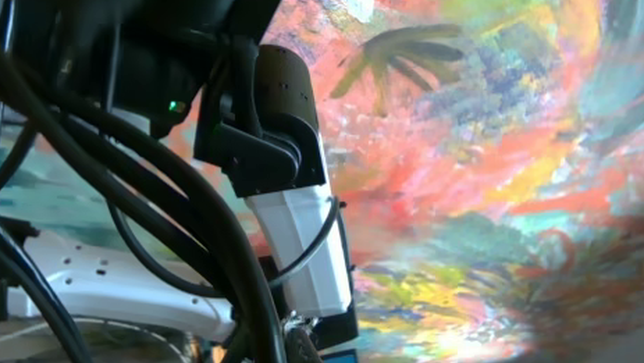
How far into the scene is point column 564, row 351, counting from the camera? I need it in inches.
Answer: around 116.2 in
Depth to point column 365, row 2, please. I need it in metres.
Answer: around 0.838 m
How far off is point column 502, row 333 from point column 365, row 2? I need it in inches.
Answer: around 89.9 in
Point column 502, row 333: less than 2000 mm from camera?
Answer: no
